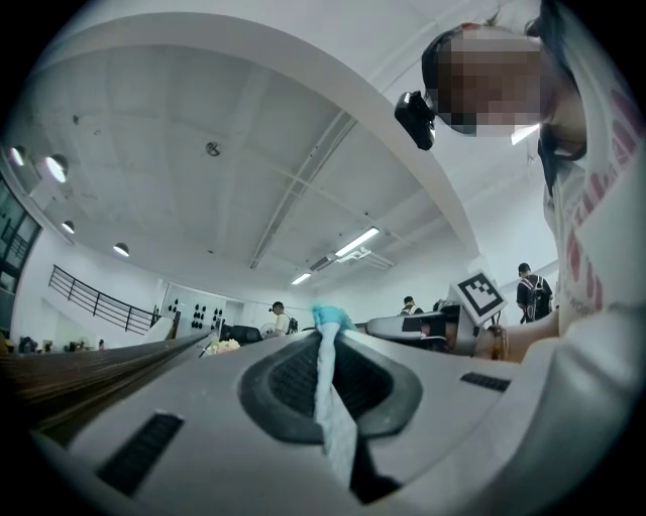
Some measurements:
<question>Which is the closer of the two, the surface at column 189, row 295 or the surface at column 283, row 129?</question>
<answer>The surface at column 283, row 129.</answer>
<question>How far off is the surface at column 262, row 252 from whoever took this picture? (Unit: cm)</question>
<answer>435 cm.</answer>
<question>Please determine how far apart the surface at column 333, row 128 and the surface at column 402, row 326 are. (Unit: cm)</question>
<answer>249 cm.</answer>
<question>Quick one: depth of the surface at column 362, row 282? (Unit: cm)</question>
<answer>458 cm.</answer>
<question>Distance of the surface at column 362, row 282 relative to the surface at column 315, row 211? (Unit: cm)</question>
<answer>267 cm.</answer>
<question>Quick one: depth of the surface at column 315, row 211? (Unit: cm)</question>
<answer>316 cm.</answer>
